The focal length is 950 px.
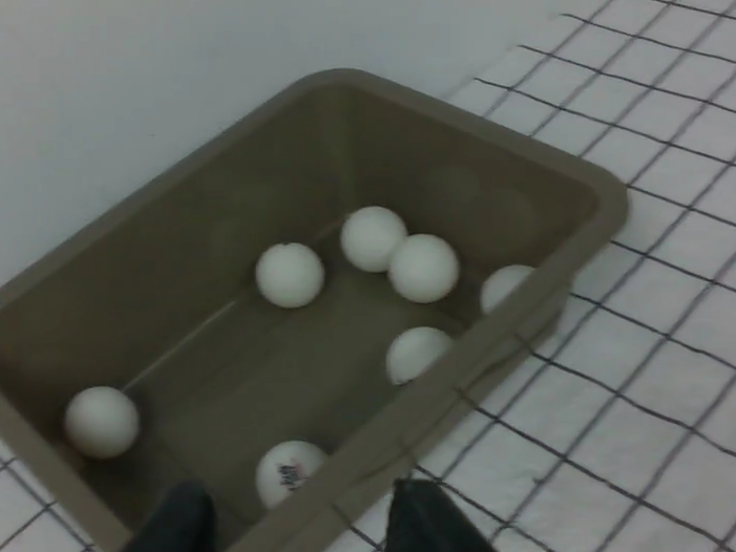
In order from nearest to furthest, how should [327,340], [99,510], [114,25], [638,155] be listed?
[99,510]
[114,25]
[327,340]
[638,155]

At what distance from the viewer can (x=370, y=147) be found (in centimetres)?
59.6

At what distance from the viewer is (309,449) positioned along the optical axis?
50.0 cm

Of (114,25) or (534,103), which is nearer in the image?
(114,25)

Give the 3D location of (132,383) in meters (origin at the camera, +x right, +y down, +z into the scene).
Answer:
(-0.137, 0.063, 0.543)

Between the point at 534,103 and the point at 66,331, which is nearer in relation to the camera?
the point at 66,331

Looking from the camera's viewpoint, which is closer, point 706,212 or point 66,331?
point 66,331

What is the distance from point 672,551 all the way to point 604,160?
29.4 cm

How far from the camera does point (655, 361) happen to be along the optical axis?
530 mm

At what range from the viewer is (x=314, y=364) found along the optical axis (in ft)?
1.851

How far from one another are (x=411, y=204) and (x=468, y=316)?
9.1 cm

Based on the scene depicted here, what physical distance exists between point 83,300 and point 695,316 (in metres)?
0.337

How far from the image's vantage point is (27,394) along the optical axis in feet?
1.603

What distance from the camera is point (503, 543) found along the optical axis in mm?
463

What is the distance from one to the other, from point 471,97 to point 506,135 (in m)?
0.184

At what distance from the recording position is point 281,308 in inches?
23.46

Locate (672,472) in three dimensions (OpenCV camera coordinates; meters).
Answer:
(0.148, 0.097, 0.478)

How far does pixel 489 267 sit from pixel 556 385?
0.097 metres

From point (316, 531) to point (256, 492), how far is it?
0.067 metres

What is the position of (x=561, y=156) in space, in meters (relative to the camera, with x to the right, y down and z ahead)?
(0.103, -0.064, 0.526)

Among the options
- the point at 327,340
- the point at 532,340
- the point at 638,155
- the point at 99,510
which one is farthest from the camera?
the point at 638,155

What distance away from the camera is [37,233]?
492 millimetres

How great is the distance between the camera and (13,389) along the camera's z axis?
480 mm
